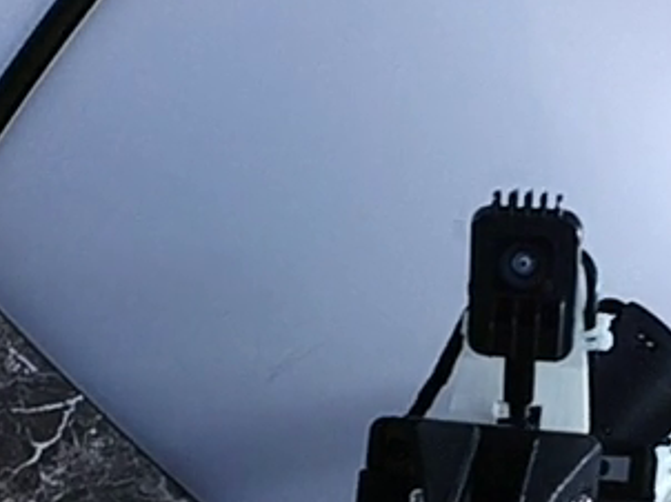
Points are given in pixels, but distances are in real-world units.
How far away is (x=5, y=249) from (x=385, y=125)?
47.9 cm

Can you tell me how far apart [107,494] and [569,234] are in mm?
574

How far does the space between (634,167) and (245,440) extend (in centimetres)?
51.1

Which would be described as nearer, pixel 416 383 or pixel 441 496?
pixel 441 496

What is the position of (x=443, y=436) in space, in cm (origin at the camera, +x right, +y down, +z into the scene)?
(3.2, 5.5, 21.9)

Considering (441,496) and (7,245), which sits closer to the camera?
(441,496)

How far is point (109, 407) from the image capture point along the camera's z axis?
2.793ft

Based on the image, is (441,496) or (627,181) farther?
(627,181)

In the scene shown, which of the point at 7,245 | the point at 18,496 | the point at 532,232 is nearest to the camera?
the point at 532,232

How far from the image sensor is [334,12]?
0.790 meters

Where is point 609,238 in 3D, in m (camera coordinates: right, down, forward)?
(0.281, -0.015, 0.750)

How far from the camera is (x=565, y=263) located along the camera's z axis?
0.769ft

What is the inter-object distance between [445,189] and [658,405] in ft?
1.625

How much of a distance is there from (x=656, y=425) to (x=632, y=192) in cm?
49.1

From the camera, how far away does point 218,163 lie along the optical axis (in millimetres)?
821

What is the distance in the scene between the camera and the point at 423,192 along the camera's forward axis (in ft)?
2.570

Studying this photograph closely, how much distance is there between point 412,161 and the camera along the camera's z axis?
78.4 centimetres

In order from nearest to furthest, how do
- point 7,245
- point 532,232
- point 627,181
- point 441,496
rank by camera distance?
point 441,496 < point 532,232 < point 627,181 < point 7,245

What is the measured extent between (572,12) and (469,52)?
117 millimetres

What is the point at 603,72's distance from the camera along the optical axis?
0.742 m

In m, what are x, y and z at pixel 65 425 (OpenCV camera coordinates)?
(-0.270, 0.169, 0.712)

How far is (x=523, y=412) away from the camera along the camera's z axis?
0.258 m

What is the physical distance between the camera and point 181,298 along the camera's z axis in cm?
83.4
